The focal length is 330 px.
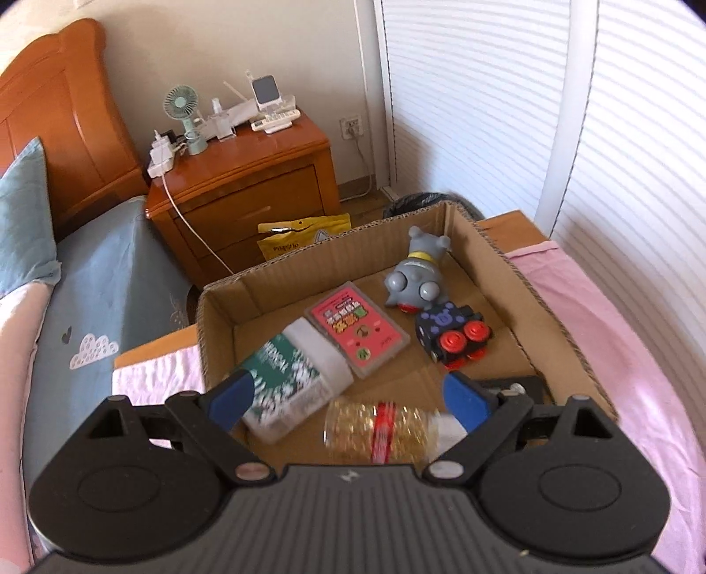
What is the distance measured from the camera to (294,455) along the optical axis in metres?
0.228

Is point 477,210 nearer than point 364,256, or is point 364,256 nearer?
point 364,256

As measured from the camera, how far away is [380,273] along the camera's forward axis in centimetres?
33.6

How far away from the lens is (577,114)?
0.366m

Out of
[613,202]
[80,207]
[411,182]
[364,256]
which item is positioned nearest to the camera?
[364,256]

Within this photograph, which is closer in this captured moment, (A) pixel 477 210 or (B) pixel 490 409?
(B) pixel 490 409

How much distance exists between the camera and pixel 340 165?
122.7cm

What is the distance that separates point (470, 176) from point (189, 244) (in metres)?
0.765

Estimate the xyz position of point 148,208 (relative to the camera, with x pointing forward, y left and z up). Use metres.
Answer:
(0.655, 0.474, 0.207)

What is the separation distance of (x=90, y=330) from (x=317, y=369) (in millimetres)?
535

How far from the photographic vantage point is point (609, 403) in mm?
157

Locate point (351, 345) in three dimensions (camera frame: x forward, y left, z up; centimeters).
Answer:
(27.6, -0.2, -4.1)

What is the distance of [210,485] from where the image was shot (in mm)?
52

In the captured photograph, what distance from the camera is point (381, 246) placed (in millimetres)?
312

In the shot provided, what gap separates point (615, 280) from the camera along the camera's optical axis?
43.3cm

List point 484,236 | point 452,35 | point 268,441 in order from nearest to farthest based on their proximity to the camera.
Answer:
point 268,441 → point 484,236 → point 452,35

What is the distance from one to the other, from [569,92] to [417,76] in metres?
0.570

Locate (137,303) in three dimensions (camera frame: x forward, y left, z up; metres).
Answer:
(0.556, 0.421, -0.015)

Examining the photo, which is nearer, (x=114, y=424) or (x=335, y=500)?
(x=335, y=500)

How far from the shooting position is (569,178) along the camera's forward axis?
1.488 ft

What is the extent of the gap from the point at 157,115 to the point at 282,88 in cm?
41.6

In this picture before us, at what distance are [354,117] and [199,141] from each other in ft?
1.919

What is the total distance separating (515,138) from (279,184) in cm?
55.9
